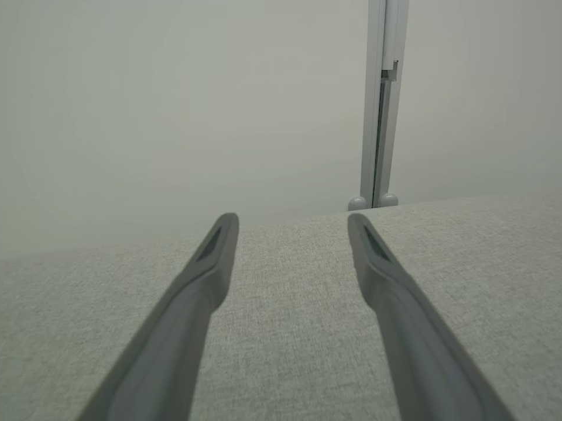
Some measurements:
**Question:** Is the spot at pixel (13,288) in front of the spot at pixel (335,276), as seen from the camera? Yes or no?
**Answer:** No

